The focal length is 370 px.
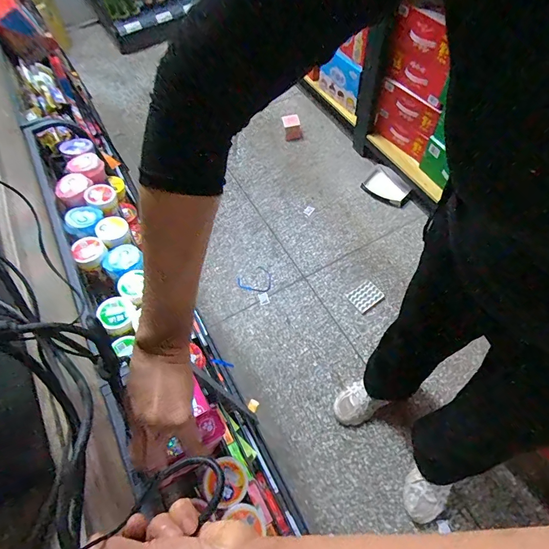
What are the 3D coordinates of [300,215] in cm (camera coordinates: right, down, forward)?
(11.1, -25.1, 158.8)

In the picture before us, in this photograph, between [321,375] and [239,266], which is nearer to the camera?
[321,375]

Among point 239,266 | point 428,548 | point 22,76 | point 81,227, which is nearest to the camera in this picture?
point 428,548

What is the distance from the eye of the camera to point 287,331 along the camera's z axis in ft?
4.357

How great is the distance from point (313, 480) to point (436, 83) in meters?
1.325

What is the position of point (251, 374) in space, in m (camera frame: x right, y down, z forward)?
(-0.076, 0.337, 1.261)

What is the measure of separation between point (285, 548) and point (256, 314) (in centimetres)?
114.8

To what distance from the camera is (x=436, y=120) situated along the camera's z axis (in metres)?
1.384

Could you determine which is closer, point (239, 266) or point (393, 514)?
point (393, 514)

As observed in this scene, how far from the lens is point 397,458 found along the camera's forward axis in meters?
1.102

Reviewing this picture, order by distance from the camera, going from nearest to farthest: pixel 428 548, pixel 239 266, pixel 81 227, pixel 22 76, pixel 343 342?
pixel 428 548 < pixel 81 227 < pixel 22 76 < pixel 343 342 < pixel 239 266

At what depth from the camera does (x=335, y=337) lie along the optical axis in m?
1.301

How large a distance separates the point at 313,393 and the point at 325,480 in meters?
0.246

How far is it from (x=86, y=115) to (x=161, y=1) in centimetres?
150.5

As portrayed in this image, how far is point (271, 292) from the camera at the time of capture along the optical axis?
1.408 meters

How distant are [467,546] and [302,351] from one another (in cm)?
108.2

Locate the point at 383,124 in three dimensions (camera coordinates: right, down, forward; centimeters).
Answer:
(44.9, -61.5, 153.7)

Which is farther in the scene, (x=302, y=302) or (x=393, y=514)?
(x=302, y=302)

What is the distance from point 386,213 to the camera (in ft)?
5.129

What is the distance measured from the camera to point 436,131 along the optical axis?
1.381m

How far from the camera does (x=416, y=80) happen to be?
1311 mm

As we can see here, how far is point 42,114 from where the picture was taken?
90.9 cm

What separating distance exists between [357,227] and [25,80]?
1.182m
